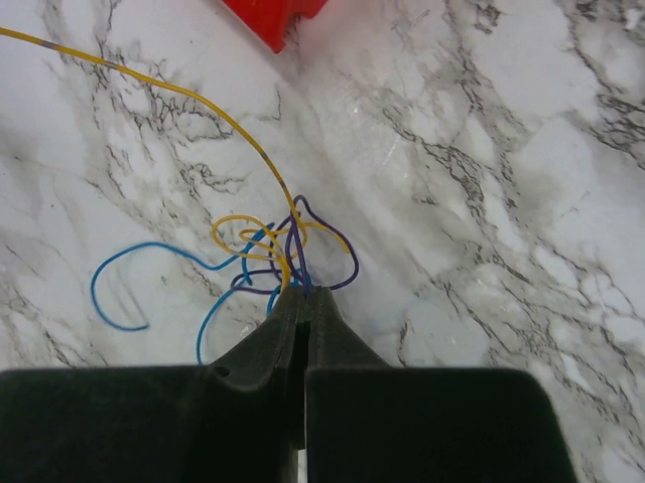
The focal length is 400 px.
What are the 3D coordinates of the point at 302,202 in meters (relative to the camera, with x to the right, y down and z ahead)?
(-0.011, -0.020, 0.195)

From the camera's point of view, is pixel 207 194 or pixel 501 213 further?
pixel 207 194

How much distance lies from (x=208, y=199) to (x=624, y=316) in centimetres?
20.3

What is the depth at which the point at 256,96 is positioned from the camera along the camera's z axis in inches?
7.72

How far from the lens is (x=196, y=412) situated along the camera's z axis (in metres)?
0.032

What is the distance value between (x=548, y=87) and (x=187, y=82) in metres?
0.172

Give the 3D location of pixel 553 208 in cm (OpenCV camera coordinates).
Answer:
(10.2, -1.6, 17.5)

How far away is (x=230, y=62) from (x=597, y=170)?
178 millimetres

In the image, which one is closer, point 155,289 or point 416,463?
point 416,463

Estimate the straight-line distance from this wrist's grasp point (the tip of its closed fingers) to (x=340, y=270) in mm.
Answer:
48

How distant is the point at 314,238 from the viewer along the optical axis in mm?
195

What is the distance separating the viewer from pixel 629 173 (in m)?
0.169

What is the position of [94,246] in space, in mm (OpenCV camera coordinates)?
(-128, 1, 218)

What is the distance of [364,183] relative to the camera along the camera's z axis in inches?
7.45

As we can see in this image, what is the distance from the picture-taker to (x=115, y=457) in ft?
0.097

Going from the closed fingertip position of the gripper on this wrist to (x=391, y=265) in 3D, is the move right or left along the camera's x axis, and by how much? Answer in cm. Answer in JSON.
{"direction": "right", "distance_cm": 3.8}

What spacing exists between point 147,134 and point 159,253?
0.208 feet

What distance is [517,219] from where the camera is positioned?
178 millimetres

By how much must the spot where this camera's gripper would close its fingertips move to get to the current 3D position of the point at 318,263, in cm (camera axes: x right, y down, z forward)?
(0.3, -1.0, 4.7)

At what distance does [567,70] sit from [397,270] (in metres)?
0.115

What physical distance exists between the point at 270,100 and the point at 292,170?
0.037 meters

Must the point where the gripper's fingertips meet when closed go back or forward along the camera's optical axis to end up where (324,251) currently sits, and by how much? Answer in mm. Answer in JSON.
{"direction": "forward", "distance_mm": 46}

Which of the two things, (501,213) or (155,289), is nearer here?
(501,213)

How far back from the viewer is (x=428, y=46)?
18.0 cm

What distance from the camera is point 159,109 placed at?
20.6 cm

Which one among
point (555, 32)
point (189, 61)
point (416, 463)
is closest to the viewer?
point (416, 463)

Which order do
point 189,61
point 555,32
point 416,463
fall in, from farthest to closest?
point 189,61, point 555,32, point 416,463
